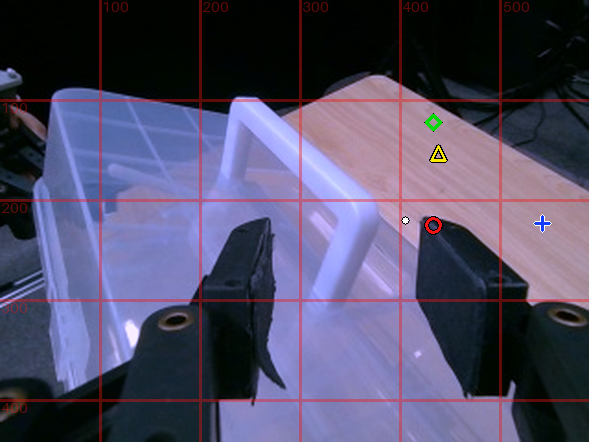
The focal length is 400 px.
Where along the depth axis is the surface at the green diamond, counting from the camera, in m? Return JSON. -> {"value_m": 0.60}
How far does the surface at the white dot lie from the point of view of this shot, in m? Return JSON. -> {"value_m": 0.48}
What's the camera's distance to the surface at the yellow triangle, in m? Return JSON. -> {"value_m": 0.55}
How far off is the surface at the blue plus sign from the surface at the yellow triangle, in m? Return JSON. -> {"value_m": 0.17}
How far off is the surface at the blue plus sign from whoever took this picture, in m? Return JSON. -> {"value_m": 0.44}
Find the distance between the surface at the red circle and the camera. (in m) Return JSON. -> {"value_m": 0.10}
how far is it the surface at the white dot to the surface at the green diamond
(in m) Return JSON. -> {"value_m": 0.20}
